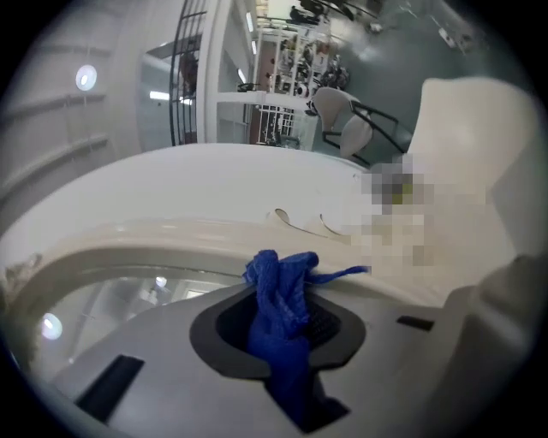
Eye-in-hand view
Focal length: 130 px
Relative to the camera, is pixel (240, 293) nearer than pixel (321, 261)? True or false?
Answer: True.
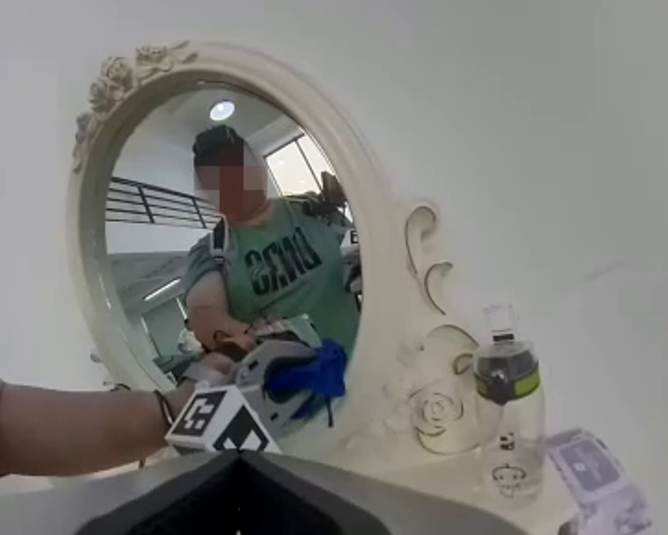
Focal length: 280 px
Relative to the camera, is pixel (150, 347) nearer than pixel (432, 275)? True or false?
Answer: False.
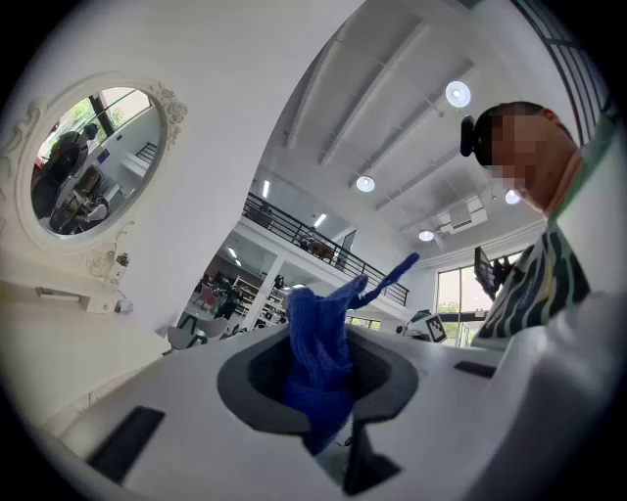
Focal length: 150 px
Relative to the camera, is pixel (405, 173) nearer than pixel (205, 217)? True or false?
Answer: False.
